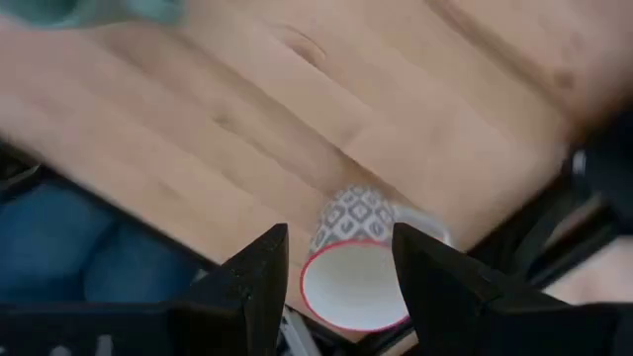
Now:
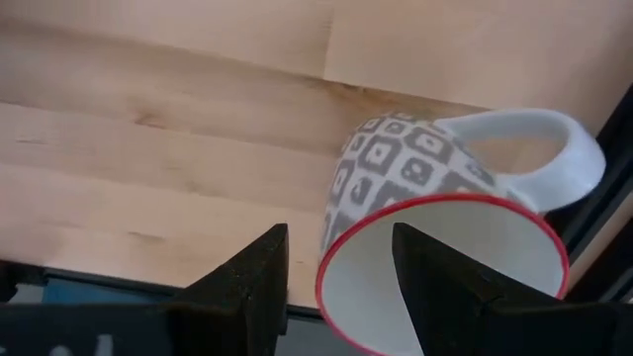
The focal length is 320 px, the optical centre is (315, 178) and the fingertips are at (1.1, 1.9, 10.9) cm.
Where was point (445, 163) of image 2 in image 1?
[389, 230]
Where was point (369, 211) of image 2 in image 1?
[350, 238]
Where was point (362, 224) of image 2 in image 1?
[344, 243]
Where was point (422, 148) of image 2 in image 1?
[382, 218]
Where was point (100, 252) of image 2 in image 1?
[125, 185]
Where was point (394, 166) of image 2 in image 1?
[366, 222]
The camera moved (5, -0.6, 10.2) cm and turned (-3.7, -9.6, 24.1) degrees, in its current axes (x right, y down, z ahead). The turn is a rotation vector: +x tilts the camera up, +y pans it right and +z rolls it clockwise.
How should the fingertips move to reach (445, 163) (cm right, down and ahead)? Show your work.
In image 1: (389, 230)
Lens distortion: small
With the camera's turn undone = (389, 230) rotated by (3.7, 9.6, -24.1) degrees = (458, 164)
Disparity in x = 458 - 445 = 13 px
Pixels from centre = 458 - 315 = 143 px
Depth = (focal length * move right - pixels from centre * move ahead) / disparity = (320 * 5 - 143 * 10.2) / 13 = (1600 - 1458.6) / 13 = 141.4 / 13 = 10.9 cm
Right of the camera = (x - centre x) * depth / focal length = (445 - 315) * 10.9 / 320 = 4.4 cm
Down from the camera = (y - centre y) * depth / focal length = (163 - 178) * 10.9 / 320 = -0.5 cm
Offset = (right, down, depth) - fingertips = (4.4, -0.5, 10.9) - (1.1, 1.9, 10.9) = (3.3, -2.4, 0.0) cm
Would closing now pinch that exact spot? no
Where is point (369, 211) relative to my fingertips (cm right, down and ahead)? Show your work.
In image 1: (350, 238)
Lens distortion: small
With the camera's turn undone = (350, 238) rotated by (3.7, 9.6, -24.1) degrees = (422, 188)
Disparity in x = 422 - 369 = 53 px
Pixels from centre = 422 - 315 = 107 px
Depth = (focal length * move right - pixels from centre * move ahead) / disparity = (320 * 5 - 107 * 10.2) / 53 = (1600 - 1091.4) / 53 = 508.6 / 53 = 9.6 cm
Right of the camera = (x - centre x) * depth / focal length = (369 - 315) * 9.6 / 320 = 1.6 cm
Down from the camera = (y - centre y) * depth / focal length = (211 - 178) * 9.6 / 320 = 1.0 cm
Offset = (right, down, depth) - fingertips = (1.6, 1.0, 9.6) - (1.1, 1.9, 10.9) = (0.5, -0.9, -1.3) cm
Would closing now pinch that exact spot? maybe
